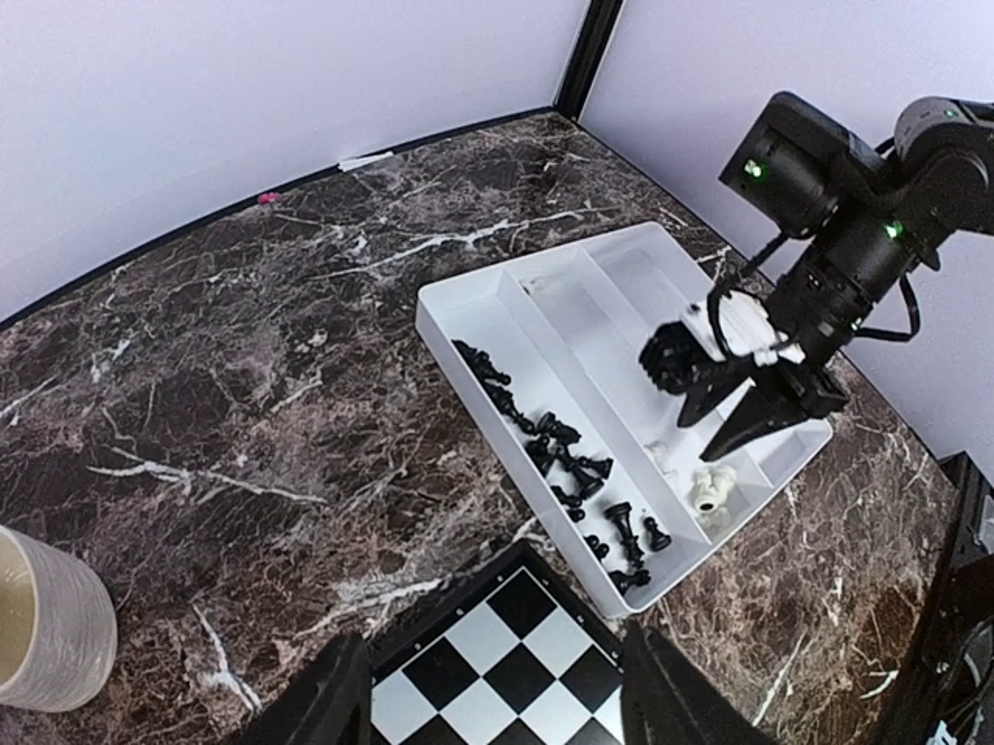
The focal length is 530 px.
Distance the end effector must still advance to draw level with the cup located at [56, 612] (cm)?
Estimated 5.7 cm.

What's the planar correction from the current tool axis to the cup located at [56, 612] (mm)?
It's 211 mm to the left and 93 mm down.

